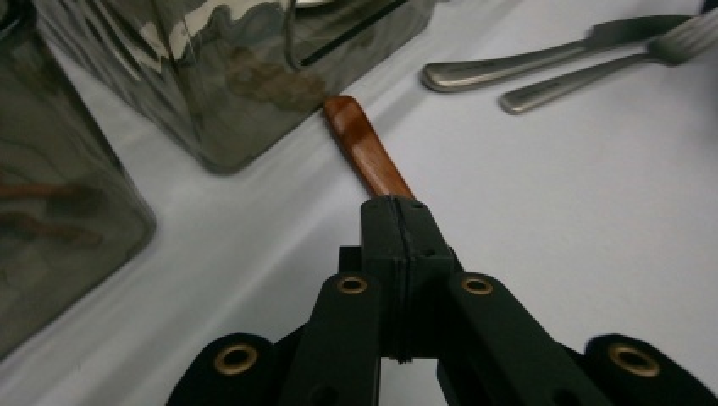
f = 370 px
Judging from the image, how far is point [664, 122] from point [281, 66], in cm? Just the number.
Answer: 20.4
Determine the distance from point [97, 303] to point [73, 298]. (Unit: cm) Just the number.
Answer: 0.6
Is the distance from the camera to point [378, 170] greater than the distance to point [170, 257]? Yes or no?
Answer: Yes
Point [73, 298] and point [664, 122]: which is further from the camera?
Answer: point [664, 122]
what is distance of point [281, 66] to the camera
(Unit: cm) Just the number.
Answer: 12.0
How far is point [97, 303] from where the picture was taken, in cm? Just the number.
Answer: 11.0
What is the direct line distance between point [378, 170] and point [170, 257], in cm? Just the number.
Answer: 7.9
